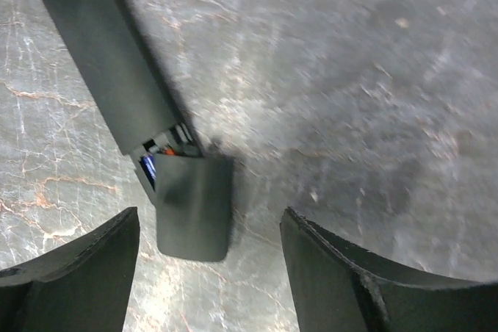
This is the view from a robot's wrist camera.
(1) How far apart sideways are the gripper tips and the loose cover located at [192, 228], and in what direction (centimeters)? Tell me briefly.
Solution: 0.9 cm left, more or less.
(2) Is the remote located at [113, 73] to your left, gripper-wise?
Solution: yep
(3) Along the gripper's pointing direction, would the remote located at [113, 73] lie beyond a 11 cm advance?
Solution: nope
